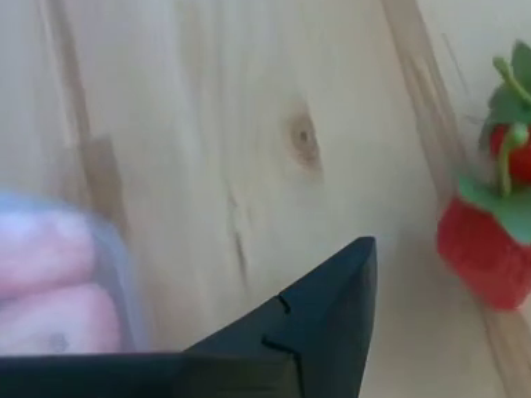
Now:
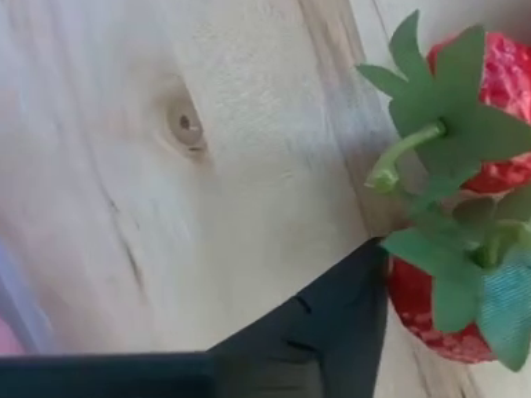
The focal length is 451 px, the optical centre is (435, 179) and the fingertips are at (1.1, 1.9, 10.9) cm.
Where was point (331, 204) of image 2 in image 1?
[414, 197]
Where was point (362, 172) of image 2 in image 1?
[440, 169]
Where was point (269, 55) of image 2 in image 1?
[374, 86]
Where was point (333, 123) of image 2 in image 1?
[419, 133]
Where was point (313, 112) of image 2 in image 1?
[405, 126]
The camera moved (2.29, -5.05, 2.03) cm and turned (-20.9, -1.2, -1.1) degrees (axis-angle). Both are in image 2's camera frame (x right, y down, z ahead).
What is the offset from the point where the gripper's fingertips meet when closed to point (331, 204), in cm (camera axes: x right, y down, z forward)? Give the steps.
Same point in image 1: (414, 197)
Lens distortion: small
Without the rotation = (414, 197) rotated by (20.9, 1.2, 1.1) degrees = (424, 27)
Disparity in y = 27 - 204 = -177 px
Pixels from centre = 27 - 179 = -152 px
Depth = (focal length · move down - pixels from centre · move ahead) / disparity = (451 · (-5.05) - (-152) · 2.03) / (-177) = (-2277.55 - (-308.56)) / (-177) = -1968.99 / (-177) = 11.1 cm
Right of the camera = (x - centre x) · depth / focal length = (331 - 435) · 11.1 / 451 = -2.6 cm
Down from the camera = (y - centre y) · depth / focal length = (204 - 179) · 11.1 / 451 = 0.6 cm
From the fingertips = (right, down, depth) - fingertips = (-2.6, 0.6, 11.1) - (1.1, 1.9, 10.9) = (-3.7, -1.3, 0.2) cm
If I closed now, would that point be between the fingertips? maybe
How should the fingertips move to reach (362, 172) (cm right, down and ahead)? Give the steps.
Same point in image 1: (440, 169)
Lens distortion: small
Without the rotation = (440, 169) rotated by (20.9, 1.2, 1.1) degrees = (452, -5)
Disparity in y = -5 - 172 = -177 px
Pixels from centre = -5 - 179 = -184 px
Depth = (focal length · move down - pixels from centre · move ahead) / disparity = (451 · (-5.05) - (-184) · 2.03) / (-177) = (-2277.55 - (-373.52)) / (-177) = -1904.03 / (-177) = 10.8 cm
Right of the camera = (x - centre x) · depth / focal length = (362 - 435) · 10.8 / 451 = -1.7 cm
Down from the camera = (y - centre y) · depth / focal length = (172 - 179) · 10.8 / 451 = -0.2 cm
From the fingertips = (right, down, depth) - fingertips = (-1.7, -0.2, 10.8) - (1.1, 1.9, 10.9) = (-2.8, -2.1, -0.1) cm
If I closed now, would that point be between the fingertips? no
